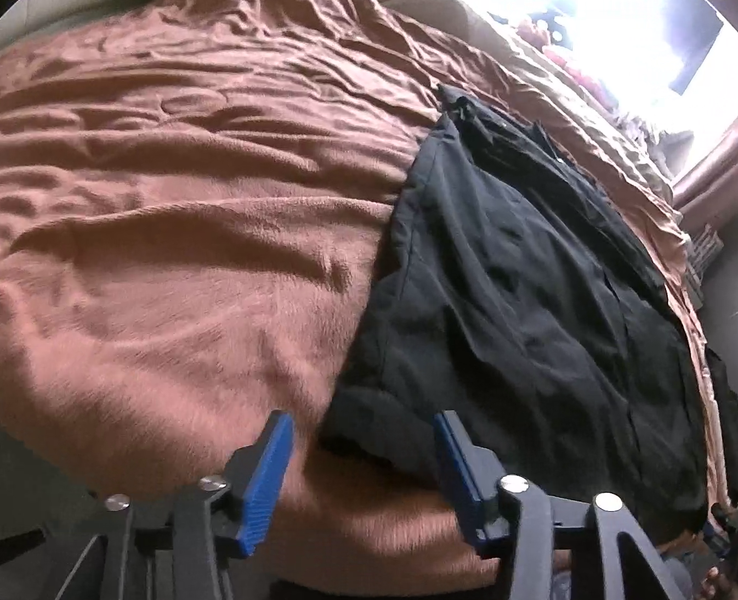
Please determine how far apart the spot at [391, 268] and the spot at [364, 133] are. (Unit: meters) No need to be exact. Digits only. 0.17
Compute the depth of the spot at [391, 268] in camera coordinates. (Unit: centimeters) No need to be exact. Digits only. 18
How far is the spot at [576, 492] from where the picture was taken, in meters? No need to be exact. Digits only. 0.15
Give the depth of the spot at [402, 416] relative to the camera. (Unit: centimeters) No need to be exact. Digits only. 13
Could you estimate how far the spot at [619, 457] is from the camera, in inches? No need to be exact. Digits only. 7
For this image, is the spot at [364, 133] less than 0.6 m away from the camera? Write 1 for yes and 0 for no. 1
